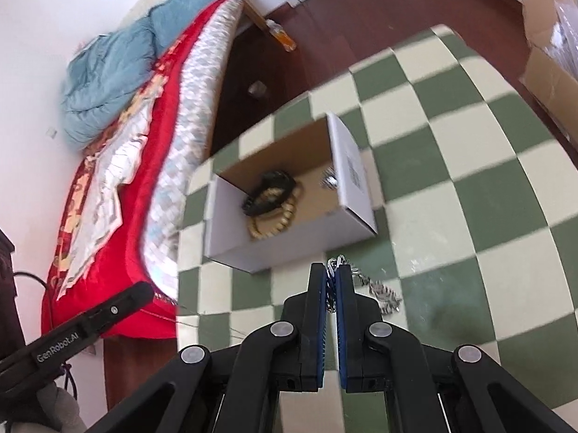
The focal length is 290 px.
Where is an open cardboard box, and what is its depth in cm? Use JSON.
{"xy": [234, 250], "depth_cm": 28.2}
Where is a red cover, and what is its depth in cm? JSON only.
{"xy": [99, 255], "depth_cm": 53.1}
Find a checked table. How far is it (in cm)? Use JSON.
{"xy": [495, 208], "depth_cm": 23.1}
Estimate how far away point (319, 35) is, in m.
1.422
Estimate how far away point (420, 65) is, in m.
0.349
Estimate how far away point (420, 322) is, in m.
0.225
